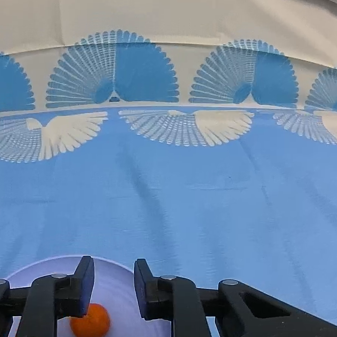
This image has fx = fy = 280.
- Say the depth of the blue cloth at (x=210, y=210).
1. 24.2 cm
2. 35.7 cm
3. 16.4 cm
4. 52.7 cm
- 2. 35.7 cm
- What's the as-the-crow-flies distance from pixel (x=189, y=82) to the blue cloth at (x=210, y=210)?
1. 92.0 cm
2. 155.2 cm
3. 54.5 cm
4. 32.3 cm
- 4. 32.3 cm
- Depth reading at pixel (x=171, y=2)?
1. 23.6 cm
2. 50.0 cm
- 2. 50.0 cm
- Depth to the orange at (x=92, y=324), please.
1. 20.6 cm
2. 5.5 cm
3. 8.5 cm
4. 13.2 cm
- 1. 20.6 cm
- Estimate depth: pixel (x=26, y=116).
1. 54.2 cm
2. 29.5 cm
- 1. 54.2 cm
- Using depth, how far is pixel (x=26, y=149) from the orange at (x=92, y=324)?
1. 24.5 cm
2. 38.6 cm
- 2. 38.6 cm
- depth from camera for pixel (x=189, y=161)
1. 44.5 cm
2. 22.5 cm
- 1. 44.5 cm
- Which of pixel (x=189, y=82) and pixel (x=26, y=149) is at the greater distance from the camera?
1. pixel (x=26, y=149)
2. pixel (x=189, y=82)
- 2. pixel (x=189, y=82)
